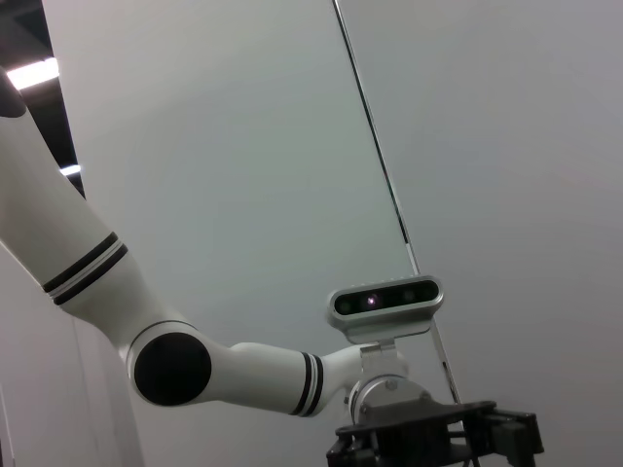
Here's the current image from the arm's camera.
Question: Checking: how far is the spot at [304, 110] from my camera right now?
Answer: 735 mm

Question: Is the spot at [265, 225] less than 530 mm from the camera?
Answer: no

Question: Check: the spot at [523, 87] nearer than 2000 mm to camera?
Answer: yes

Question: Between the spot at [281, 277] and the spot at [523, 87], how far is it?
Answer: 378 mm

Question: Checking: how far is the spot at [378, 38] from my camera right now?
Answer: 749 mm

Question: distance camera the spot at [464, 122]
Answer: 725 mm

